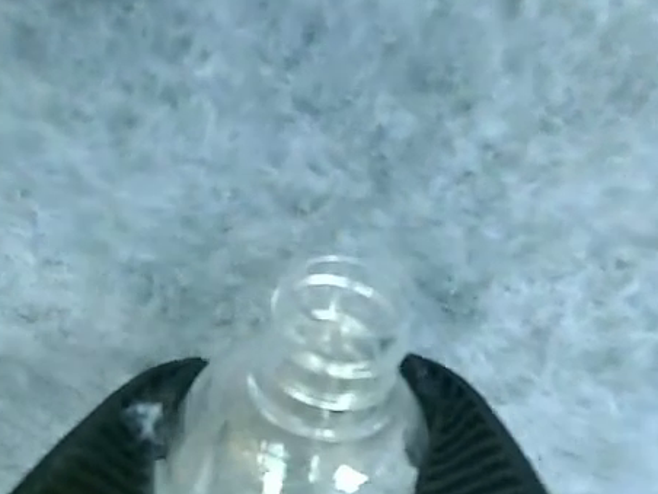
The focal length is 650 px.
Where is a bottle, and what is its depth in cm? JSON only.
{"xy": [287, 475], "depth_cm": 10.7}
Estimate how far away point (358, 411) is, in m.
0.11
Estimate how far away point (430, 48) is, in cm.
8.9
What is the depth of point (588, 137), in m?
0.09
